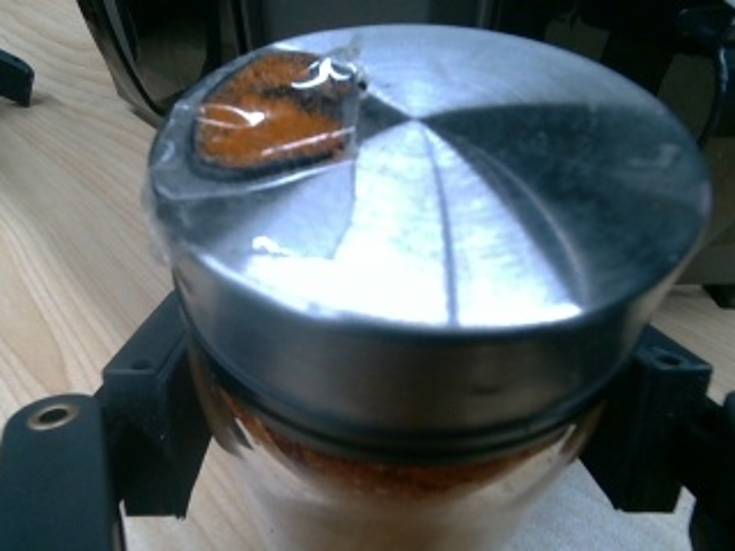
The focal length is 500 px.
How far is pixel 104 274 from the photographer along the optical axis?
16.7 centimetres

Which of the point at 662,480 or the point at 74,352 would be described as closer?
the point at 662,480

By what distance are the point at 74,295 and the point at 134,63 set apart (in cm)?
10.4

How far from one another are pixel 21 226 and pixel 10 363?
0.219ft

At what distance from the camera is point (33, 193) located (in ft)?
0.64

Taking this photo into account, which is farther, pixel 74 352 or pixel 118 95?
pixel 118 95

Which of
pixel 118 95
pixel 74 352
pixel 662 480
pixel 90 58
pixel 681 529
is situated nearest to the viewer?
pixel 662 480

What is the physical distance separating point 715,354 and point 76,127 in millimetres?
279

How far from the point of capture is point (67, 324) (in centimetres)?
15.0

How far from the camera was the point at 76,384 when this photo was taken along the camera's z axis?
136 millimetres

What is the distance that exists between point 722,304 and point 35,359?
0.22 meters

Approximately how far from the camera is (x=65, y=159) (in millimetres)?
216

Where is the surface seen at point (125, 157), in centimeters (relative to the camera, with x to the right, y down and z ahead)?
(-11.2, -5.5, 22.3)

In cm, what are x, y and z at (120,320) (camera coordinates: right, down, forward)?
(-7.8, 1.4, 15.3)

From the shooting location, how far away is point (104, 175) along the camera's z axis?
0.21 m

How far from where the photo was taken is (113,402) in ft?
0.20

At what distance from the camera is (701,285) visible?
178 millimetres
